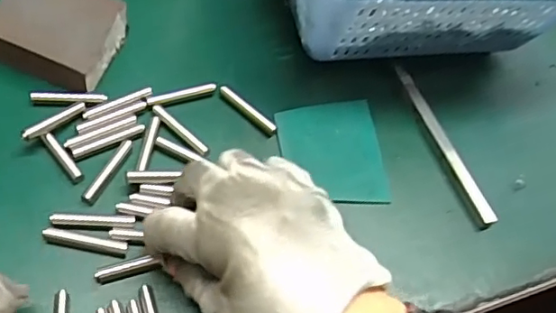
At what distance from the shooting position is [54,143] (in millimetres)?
329

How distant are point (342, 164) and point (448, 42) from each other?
12.4 cm

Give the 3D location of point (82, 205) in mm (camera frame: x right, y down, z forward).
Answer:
(-116, 28, 313)

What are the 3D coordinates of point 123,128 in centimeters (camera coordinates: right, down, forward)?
(-9.9, -1.8, 34.5)

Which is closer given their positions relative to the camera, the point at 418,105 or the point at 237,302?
the point at 237,302

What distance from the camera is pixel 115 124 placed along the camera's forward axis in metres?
0.347

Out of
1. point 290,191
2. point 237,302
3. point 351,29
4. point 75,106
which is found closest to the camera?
point 237,302

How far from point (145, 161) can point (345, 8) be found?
153 mm

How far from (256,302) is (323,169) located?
0.452 feet

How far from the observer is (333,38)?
1.264ft

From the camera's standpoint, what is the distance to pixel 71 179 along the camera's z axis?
32.2 centimetres

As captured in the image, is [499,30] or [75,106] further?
[499,30]

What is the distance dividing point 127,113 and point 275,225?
15.0cm

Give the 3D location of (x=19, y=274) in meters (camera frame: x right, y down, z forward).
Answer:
(-0.141, 0.064, 0.282)

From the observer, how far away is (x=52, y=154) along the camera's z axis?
1.079 feet

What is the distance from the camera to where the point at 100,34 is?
0.363m

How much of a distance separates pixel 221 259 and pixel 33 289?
4.48 inches

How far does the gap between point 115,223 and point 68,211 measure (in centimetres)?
3.0

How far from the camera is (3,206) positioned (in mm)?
307

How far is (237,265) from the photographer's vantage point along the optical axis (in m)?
0.243

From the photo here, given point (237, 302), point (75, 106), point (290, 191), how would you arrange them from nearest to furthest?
point (237, 302)
point (290, 191)
point (75, 106)

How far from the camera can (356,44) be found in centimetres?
40.1
